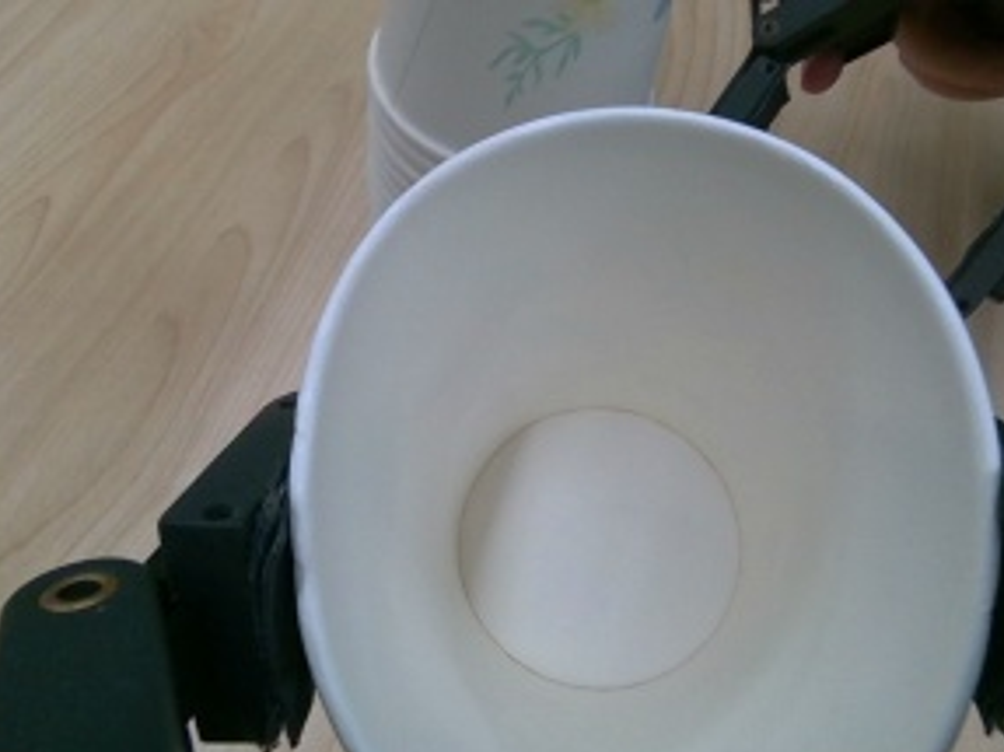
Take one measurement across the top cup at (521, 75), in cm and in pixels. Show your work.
Physical span ≈ 6.3 cm
Endpoints: (379, 75), (652, 75)
Span in the image = 652 − 379 = 273 px
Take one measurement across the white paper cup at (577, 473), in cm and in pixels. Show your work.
Physical span ≈ 7.0 cm
Endpoints: (292, 473), (995, 473)
Span in the image = 995 − 292 = 703 px
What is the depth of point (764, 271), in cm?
9.1
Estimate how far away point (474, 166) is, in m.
0.08
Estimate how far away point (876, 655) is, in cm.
8.2
